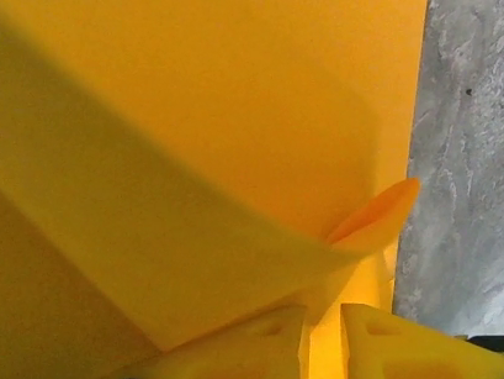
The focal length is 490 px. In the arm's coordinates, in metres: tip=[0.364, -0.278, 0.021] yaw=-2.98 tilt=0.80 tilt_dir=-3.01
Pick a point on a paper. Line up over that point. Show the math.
Paper: pixel (187, 37)
Where the gripper would land: (318, 328)
Gap right in the image ≈ -0.021 m
Gap up in the image ≈ 0.060 m
Image right, in the arm's axes = (cos(yaw), sin(yaw)) = (cos(-2.98), sin(-2.98)) = (-0.987, -0.161)
Image up, in the arm's axes = (-sin(yaw), cos(yaw)) = (0.161, -0.987)
Move = gap right × image right + gap up × image up = -0.021 × (-0.987, -0.161) + 0.060 × (0.161, -0.987) = (0.030, -0.056) m
Goal = tip + move = (0.364, -0.278) + (0.030, -0.056) = (0.394, -0.334) m
Length of the move = √(0.030² + (-0.056)²) = 0.064 m
Lined up to begin with (within 0.02 m)? 0.064 ≥ 0.02, so no
